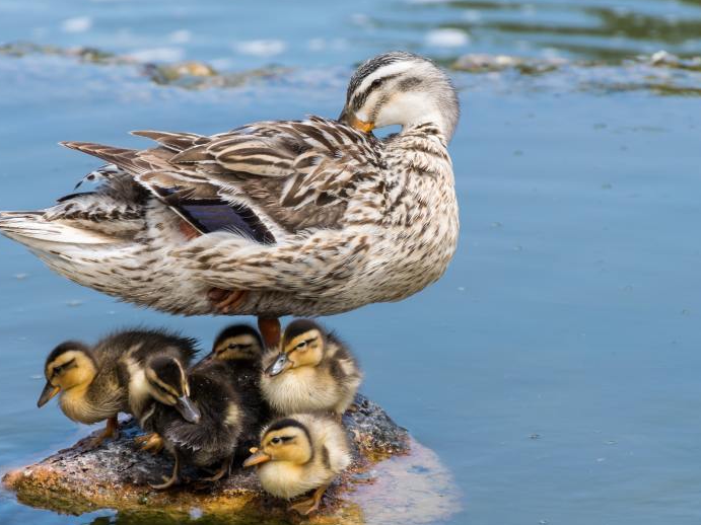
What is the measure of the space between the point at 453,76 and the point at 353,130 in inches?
349

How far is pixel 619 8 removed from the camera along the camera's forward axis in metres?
26.5

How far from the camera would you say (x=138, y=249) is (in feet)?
42.3

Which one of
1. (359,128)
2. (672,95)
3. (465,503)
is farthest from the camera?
(672,95)

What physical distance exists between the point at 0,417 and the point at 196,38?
1220cm

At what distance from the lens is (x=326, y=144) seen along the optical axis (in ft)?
44.1

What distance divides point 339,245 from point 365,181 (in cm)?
46

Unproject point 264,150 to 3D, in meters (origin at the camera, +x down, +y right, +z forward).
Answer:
(-0.51, -0.39, 13.27)

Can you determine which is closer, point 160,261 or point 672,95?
point 160,261

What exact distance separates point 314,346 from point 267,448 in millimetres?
809

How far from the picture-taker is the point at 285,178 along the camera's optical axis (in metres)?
13.1

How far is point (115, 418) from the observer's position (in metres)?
13.1

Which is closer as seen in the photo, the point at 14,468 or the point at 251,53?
the point at 14,468

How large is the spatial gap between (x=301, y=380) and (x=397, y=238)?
3.19ft

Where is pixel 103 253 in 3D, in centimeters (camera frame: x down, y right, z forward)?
(-4, -109, 1294)

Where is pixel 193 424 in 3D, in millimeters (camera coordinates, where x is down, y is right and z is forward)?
(663, -644, 11984)

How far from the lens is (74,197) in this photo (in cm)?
1347

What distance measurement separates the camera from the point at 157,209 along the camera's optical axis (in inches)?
512

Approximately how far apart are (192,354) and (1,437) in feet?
3.40

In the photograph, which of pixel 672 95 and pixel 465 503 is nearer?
pixel 465 503

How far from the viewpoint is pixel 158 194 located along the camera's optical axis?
12.7m

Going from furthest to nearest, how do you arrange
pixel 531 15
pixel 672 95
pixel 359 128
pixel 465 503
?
pixel 531 15 → pixel 672 95 → pixel 359 128 → pixel 465 503

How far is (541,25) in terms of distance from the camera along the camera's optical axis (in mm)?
25873
